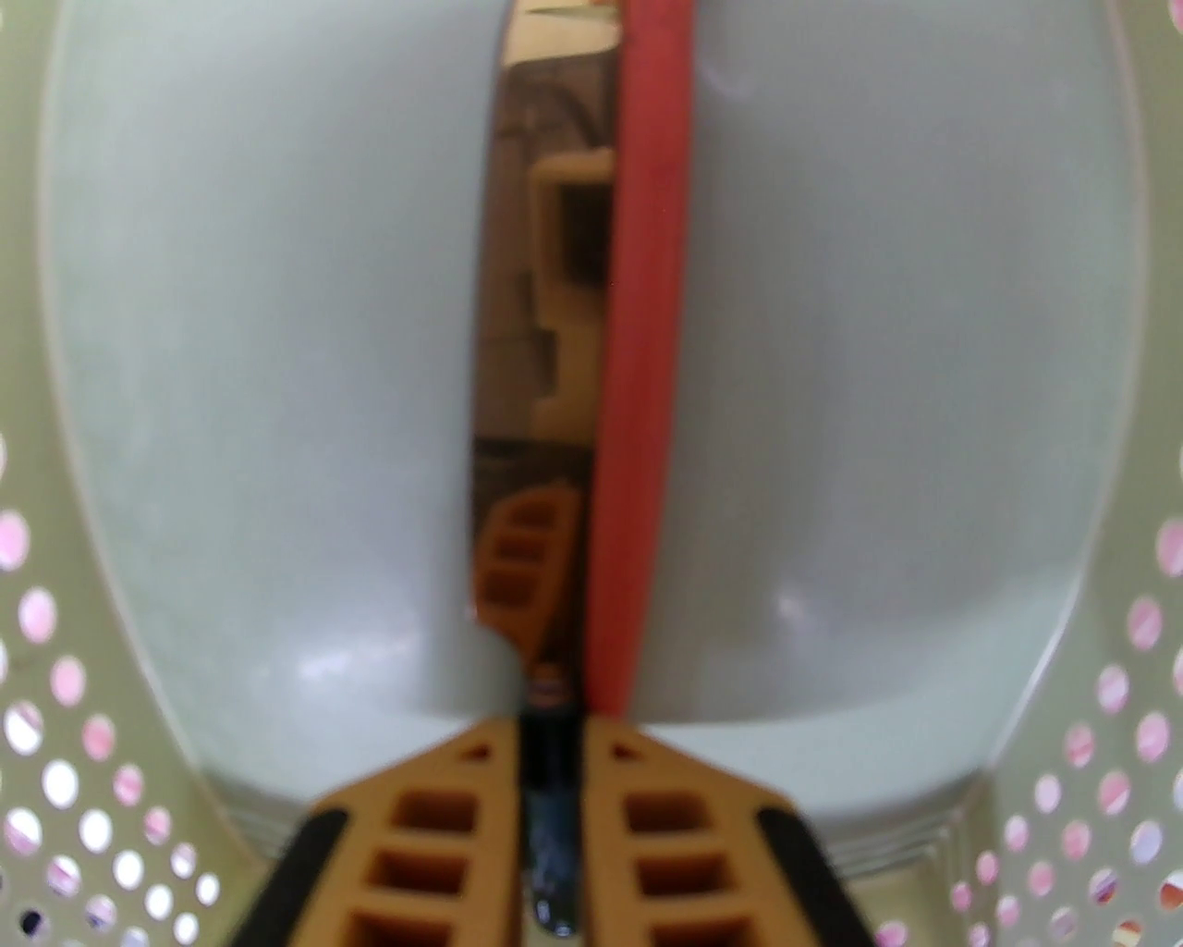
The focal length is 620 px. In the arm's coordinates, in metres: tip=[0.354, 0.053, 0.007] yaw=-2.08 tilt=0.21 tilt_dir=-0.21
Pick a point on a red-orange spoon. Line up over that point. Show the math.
Red-orange spoon: at (643, 371)
Spot straight below the gripper: (569, 752)
Error right in the picture ~ 0.008 m
Error up in the picture ~ 0.061 m
Picture right, in the arm's axes = (cos(yaw), sin(yaw)) = (cos(-2.08), sin(-2.08)) = (-0.487, -0.873)
Picture up, in the arm's axes = (-sin(yaw), cos(yaw)) = (0.873, -0.487)
Move = error right * picture right + error up * picture up = 0.008 * (-0.487, -0.873) + 0.061 * (0.873, -0.487) = (0.049, -0.037) m
Target = tip + move = (0.354, 0.053) + (0.049, -0.037) = (0.403, 0.016) m
Length of the move = sqrt(0.049**2 + (-0.037)**2) = 0.061 m
Lined up to begin with (within 0.02 m)? 0.061 >= 0.02, so no
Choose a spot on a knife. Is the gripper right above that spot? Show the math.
Knife: at (542, 324)
Spot straight below the gripper: (569, 752)
Error right in the picture ~ -0.003 m
Error up in the picture ~ 0.066 m
Picture right, in the arm's axes = (cos(yaw), sin(yaw)) = (cos(-2.08), sin(-2.08)) = (-0.487, -0.873)
Picture up, in the arm's axes = (-sin(yaw), cos(yaw)) = (0.873, -0.487)
Move = error right * picture right + error up * picture up = -0.003 * (-0.487, -0.873) + 0.066 * (0.873, -0.487) = (0.059, -0.030) m
Target = tip + move = (0.354, 0.053) + (0.059, -0.030) = (0.413, 0.023) m
Length of the move = sqrt(0.059**2 + (-0.030)**2) = 0.066 m
Lined up (within 0.02 m)? 0.066 >= 0.02, so no
